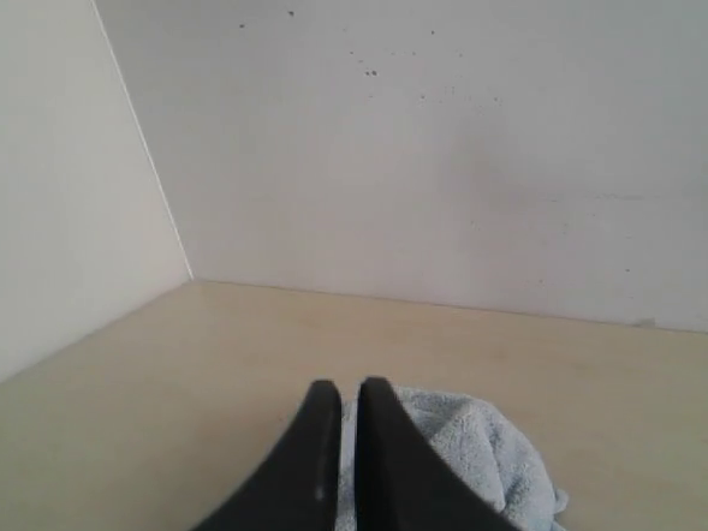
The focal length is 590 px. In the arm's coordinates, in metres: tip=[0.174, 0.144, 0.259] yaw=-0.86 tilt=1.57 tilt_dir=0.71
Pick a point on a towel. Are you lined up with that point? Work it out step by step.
Towel: pixel (481, 445)
Going straight down, the gripper lands: below the image
Offset right in the image ≈ 0.044 m
Offset up in the image ≈ 0.232 m
Image right, in the arm's axes = (cos(yaw), sin(yaw)) = (cos(-0.86), sin(-0.86)) = (0.652, -0.758)
Image up, in the arm's axes = (-sin(yaw), cos(yaw)) = (0.758, 0.652)
Move = offset right × image right + offset up × image up = 0.044 × (0.652, -0.758) + 0.232 × (0.758, 0.652) = (0.205, 0.118) m
Goal = tip + move = (0.174, 0.144) + (0.205, 0.118) = (0.379, 0.262) m
Distance to move = √(0.205² + 0.118²) = 0.237 m
Lined up (within 0.02 m)? 0.237 ≥ 0.02, so no
